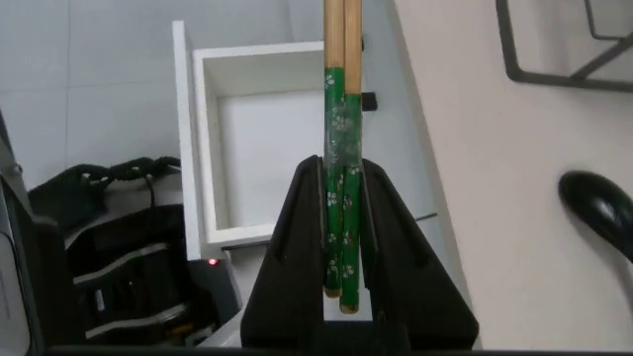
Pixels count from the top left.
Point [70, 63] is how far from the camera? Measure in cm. 116.1
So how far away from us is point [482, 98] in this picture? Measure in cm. 27.2
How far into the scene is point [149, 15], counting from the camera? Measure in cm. 121.4
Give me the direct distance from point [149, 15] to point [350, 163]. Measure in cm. 142.0
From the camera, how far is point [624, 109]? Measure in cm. 30.0
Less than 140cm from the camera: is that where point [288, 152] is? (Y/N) Y.
